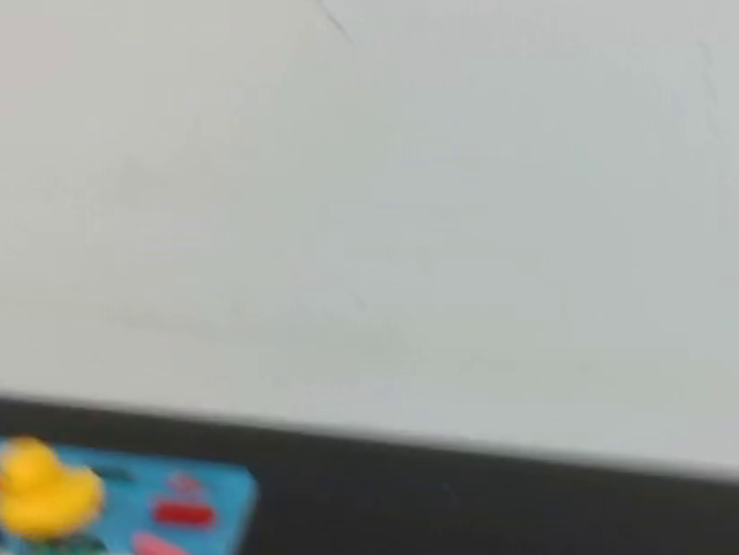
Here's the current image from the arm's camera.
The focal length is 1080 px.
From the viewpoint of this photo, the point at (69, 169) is 644 millimetres away.
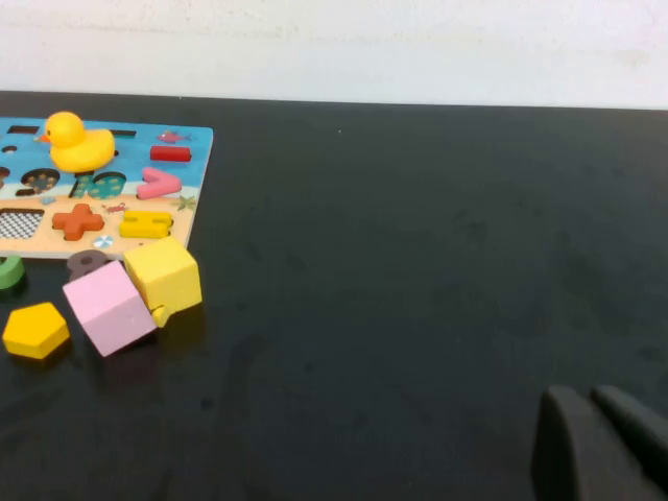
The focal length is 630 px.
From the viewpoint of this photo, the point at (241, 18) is 576 millimetres away.
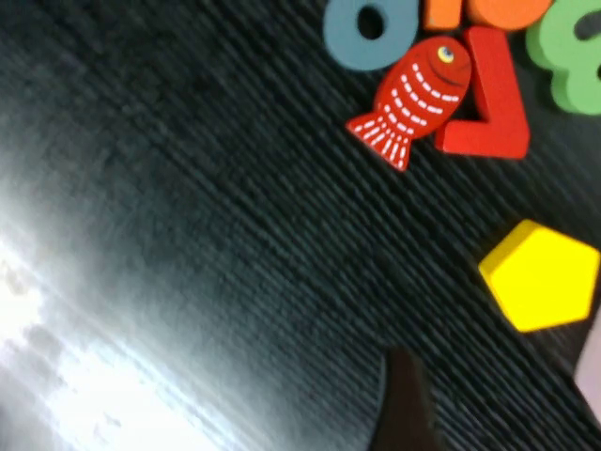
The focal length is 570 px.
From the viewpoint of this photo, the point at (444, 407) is 213 millimetres away.
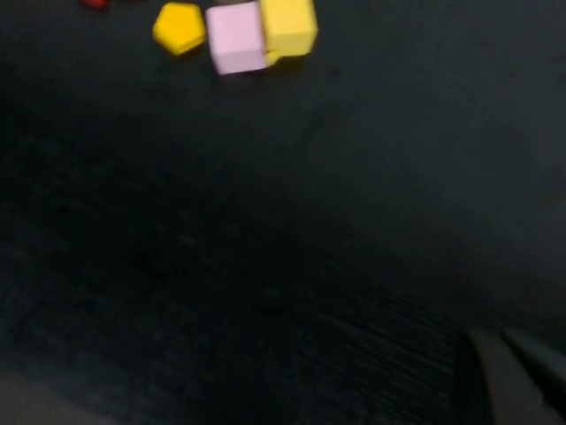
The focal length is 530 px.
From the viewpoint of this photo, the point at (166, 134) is 412 millimetres away.
